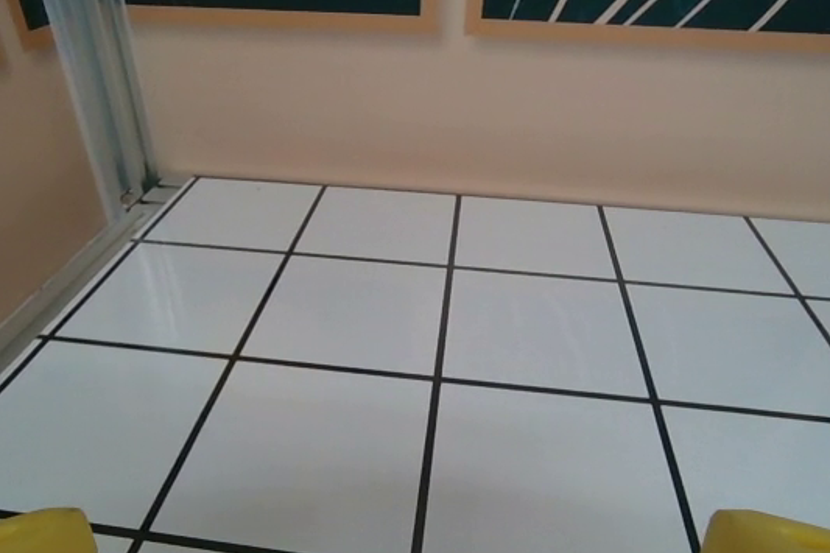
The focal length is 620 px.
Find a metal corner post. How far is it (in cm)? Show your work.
Location: (89, 70)
Edges: (67, 83), (134, 66)
Apparent size = sqrt((134 - 67)**2 + (83 - 66)**2) = 69 px
Real size ~ 5.1 cm
Depth = focal length * real size / apparent size = 620 * 5.1 / 69 = 45.8 cm
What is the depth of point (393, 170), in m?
0.484
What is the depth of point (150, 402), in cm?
27.7
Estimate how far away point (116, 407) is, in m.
0.274
